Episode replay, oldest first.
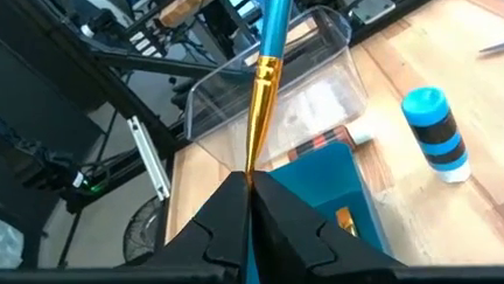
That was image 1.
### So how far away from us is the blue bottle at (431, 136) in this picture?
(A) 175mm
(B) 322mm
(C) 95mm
(B)

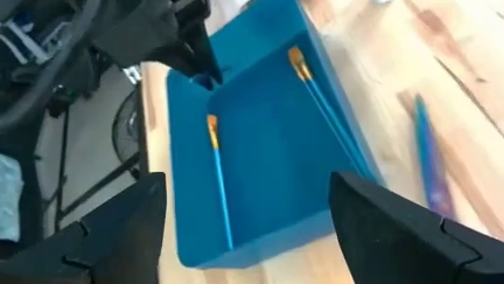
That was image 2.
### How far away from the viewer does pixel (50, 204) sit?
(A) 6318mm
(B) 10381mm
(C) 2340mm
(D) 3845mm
(C)

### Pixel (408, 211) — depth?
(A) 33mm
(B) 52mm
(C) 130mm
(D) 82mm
(D)

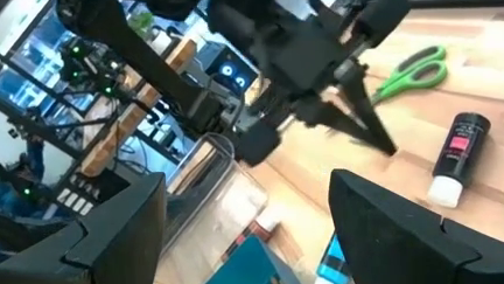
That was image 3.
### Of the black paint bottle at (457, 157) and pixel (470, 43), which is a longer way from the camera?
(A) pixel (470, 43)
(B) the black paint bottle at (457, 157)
(A)

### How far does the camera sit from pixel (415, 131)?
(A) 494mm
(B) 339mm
(A)

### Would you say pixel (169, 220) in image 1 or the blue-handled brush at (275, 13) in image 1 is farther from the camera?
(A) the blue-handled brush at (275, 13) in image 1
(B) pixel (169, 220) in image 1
(B)

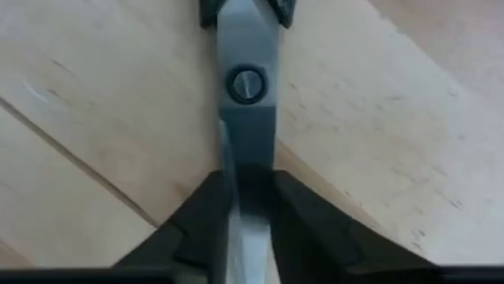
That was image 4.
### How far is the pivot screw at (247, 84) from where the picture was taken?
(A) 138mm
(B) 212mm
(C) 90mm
(C)

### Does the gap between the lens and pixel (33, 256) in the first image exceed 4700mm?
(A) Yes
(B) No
(B)

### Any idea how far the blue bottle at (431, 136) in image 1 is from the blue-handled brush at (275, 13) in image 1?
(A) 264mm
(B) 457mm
(A)

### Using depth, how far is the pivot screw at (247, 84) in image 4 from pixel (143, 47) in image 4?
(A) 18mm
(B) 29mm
(B)

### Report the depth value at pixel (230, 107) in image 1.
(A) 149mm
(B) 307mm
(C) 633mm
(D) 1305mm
(C)

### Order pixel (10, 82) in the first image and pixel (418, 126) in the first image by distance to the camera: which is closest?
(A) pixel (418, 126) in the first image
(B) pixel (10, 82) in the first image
(A)

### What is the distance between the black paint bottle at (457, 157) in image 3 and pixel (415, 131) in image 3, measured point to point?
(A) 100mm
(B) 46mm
(A)

